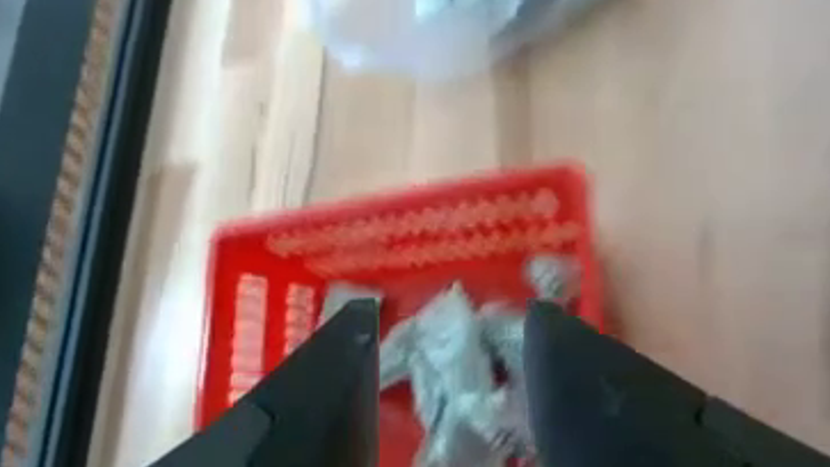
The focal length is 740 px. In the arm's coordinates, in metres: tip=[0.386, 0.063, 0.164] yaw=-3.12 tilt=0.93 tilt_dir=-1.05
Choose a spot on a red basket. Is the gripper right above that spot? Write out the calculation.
Red basket: at (408, 241)
Where the gripper would land: (692, 441)
Offset right in the picture ≈ -0.081 m
Offset up in the picture ≈ 0.073 m
Picture right, in the arm's axes = (cos(yaw), sin(yaw)) = (cos(-3.12), sin(-3.12)) = (-1.000, -0.022)
Picture up, in the arm's axes = (-sin(yaw), cos(yaw)) = (0.022, -1.000)
Move = offset right * picture right + offset up * picture up = -0.081 * (-1.000, -0.022) + 0.073 * (0.022, -1.000) = (0.083, -0.071) m
Goal = tip + move = (0.386, 0.063) + (0.083, -0.071) = (0.469, -0.008) m
Length of the move = sqrt(0.083^2 + (-0.071)^2) = 0.109 m
Lined up (within 0.02 m)? 0.109 >= 0.02, so no
